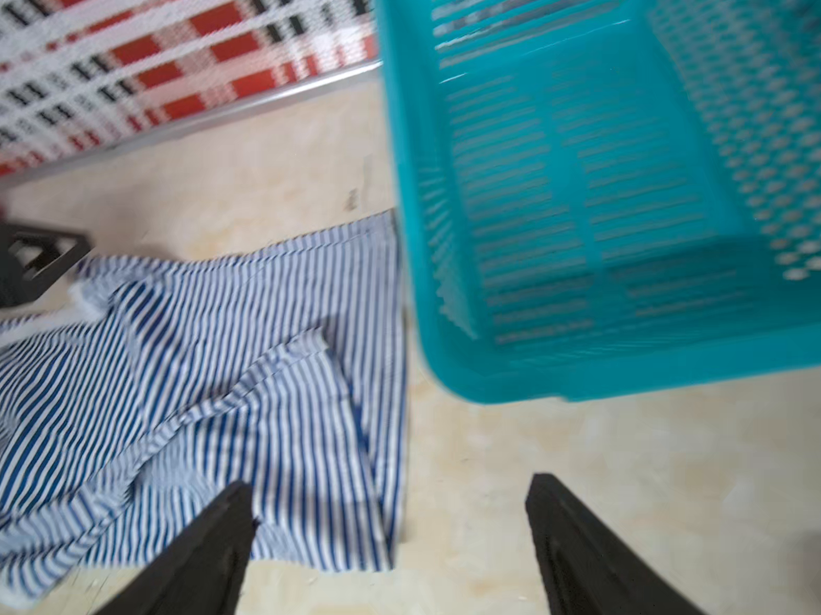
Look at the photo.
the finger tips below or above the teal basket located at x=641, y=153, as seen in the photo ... Below.
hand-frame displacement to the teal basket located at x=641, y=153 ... Right: 21 centimetres, then up: 7 centimetres, then forward: 26 centimetres.
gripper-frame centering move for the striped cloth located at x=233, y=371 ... Left: 15 centimetres, then down: 11 centimetres.
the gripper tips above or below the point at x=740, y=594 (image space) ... Above.
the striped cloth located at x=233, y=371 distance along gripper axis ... 21 centimetres.
